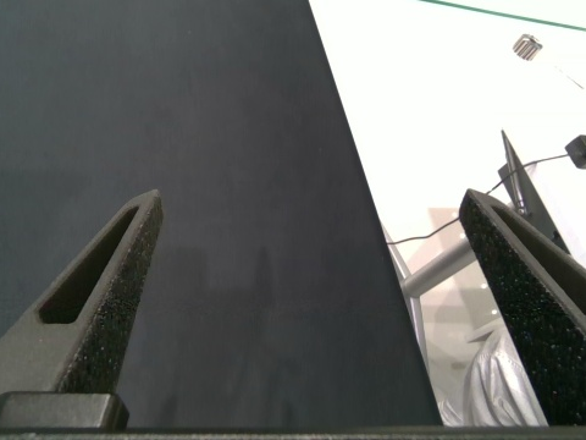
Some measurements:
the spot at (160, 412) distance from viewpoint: 12 in
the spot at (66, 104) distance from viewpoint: 17 in
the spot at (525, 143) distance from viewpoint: 27 in
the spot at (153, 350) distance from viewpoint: 13 in
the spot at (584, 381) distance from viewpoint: 3 in
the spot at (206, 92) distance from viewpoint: 20 in
